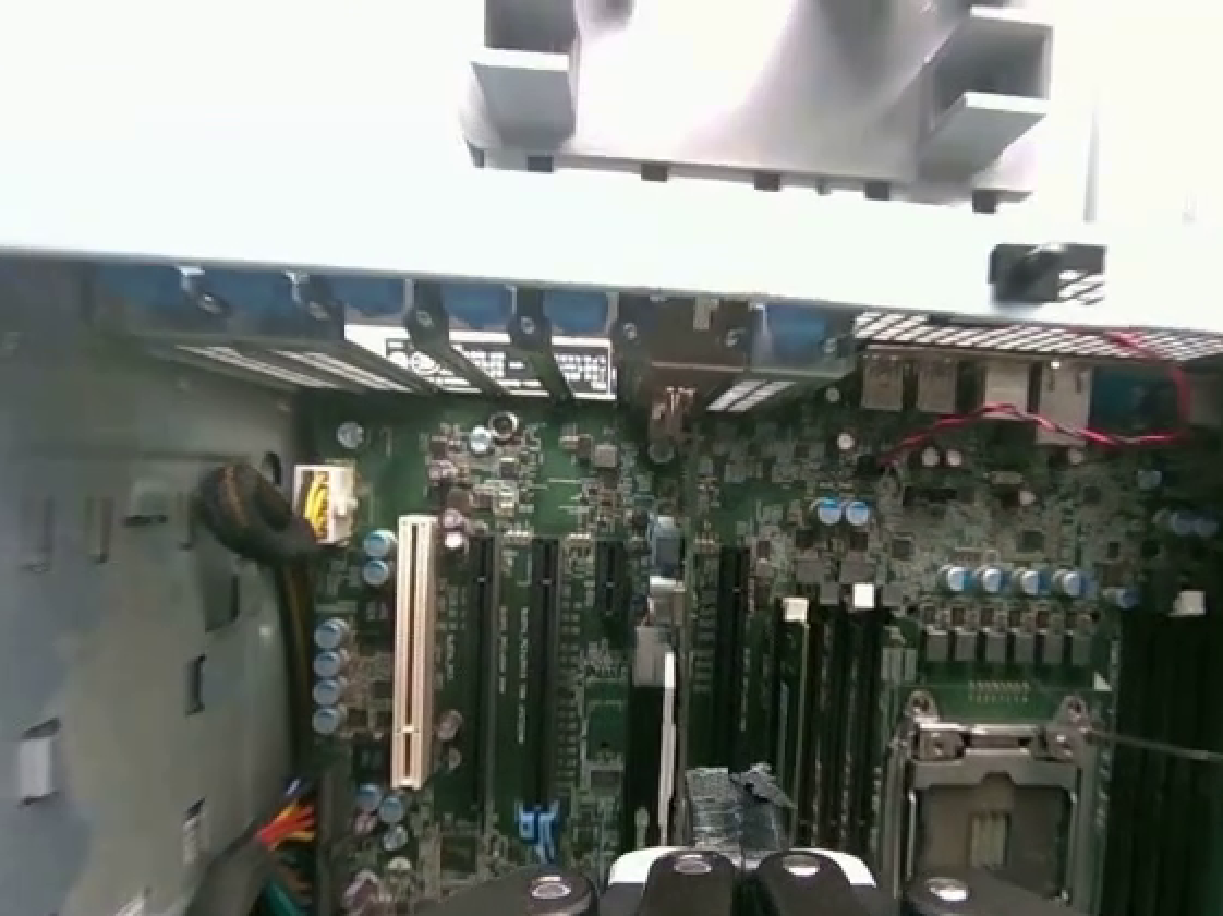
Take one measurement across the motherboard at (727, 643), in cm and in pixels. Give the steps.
True size ≈ 27.0 cm
Edges: (314, 660), (1116, 628)
Apparent size = √((1116 - 314)² + (660 - 628)²) = 803 px
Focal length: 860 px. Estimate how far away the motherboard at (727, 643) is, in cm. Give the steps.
Depth = focal length × true size / apparent size = 860 × 27.0 / 803 = 28.9 cm
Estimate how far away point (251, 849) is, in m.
0.229
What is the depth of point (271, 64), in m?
0.283
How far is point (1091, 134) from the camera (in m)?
0.311
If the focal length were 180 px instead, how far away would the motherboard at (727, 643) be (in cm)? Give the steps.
Depth = focal length × true size / apparent size = 180 × 27.0 / 803 = 6.1 cm
